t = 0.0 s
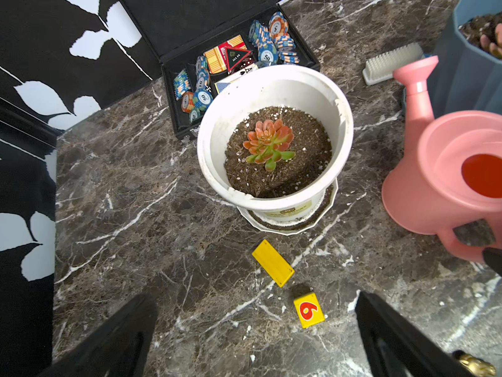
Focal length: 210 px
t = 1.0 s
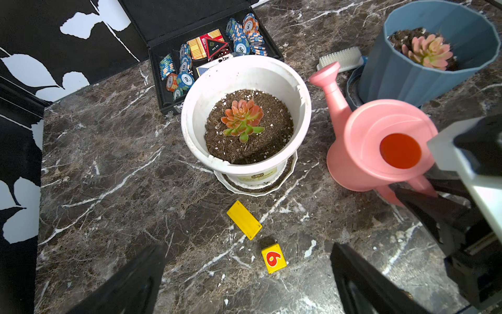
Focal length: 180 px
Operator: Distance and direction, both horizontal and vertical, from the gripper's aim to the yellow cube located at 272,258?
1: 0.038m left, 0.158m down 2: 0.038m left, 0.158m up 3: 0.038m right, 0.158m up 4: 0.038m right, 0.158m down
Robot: 4: 0.038m right, 0.158m down
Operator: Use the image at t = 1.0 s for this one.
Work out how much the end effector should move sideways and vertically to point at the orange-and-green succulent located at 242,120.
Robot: 0.006m left, 0.016m up
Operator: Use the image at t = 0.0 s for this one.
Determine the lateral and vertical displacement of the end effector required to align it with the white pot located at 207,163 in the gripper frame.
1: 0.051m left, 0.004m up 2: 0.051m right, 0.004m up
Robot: 1: 0.051m left, 0.004m up
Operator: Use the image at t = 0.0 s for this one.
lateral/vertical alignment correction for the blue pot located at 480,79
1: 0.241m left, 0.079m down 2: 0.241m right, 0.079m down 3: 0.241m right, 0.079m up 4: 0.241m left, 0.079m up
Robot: 3: 0.241m right, 0.079m up
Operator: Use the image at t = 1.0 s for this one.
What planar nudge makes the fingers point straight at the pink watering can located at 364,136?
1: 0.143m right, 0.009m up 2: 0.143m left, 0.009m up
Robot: 1: 0.143m right, 0.009m up
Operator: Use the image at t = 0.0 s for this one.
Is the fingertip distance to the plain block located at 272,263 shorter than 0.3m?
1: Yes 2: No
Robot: 1: Yes
